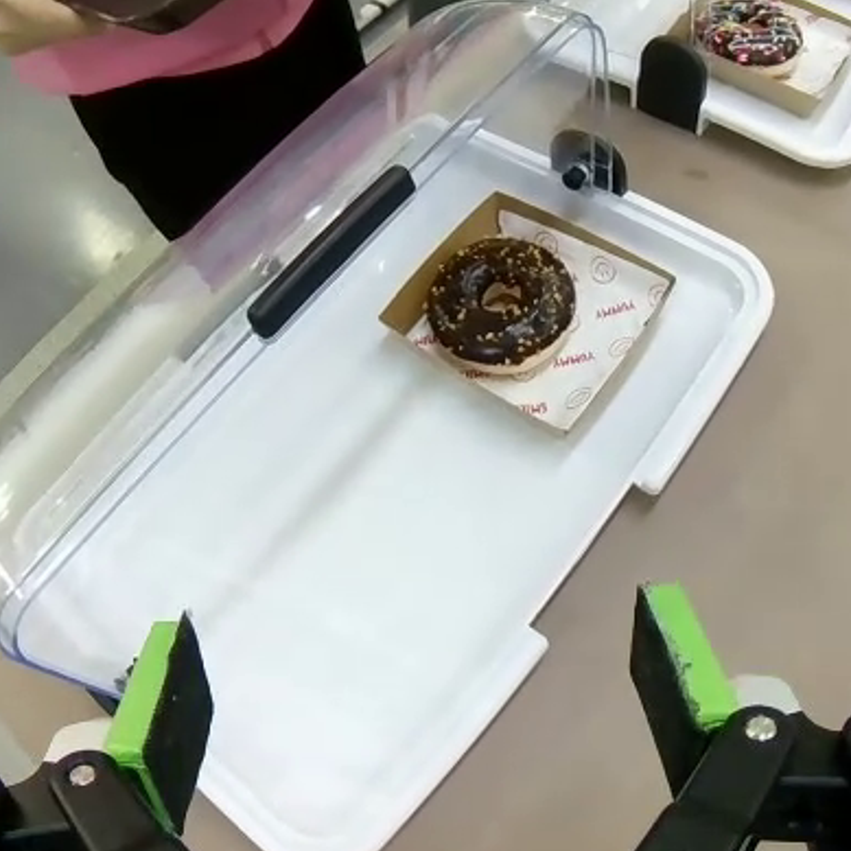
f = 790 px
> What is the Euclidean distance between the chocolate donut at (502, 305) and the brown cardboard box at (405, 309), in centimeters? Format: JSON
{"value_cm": 6.1}
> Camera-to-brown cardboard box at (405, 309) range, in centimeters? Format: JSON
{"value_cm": 50.4}
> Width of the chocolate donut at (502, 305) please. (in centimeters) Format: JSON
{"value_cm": 9.1}
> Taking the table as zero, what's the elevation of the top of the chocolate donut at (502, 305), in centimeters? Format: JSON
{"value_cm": 3.7}
